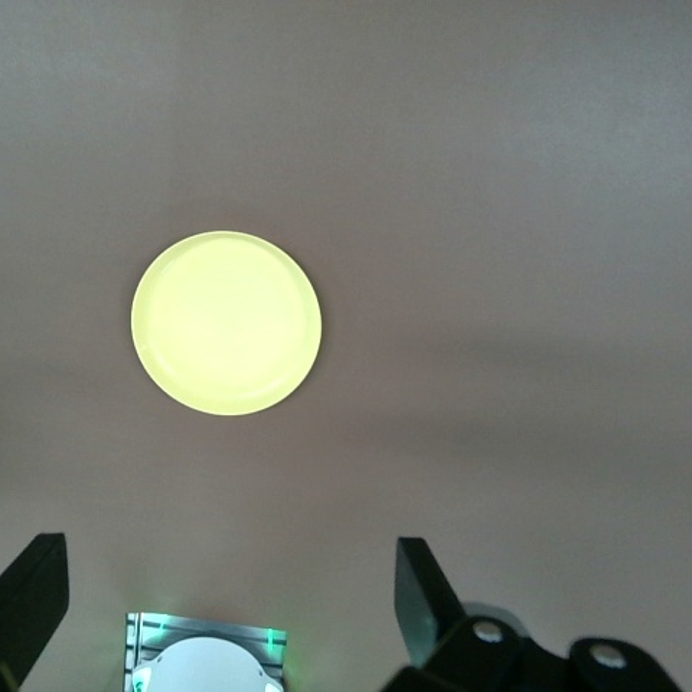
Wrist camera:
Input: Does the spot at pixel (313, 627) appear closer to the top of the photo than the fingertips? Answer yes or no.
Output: No.
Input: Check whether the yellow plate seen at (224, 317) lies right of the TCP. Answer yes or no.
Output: No.
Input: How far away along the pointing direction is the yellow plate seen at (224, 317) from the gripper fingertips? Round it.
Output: 40 cm.
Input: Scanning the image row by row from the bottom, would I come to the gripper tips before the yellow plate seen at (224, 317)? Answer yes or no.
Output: Yes.
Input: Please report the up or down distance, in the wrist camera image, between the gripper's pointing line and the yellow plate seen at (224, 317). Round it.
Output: Up: 4 cm.
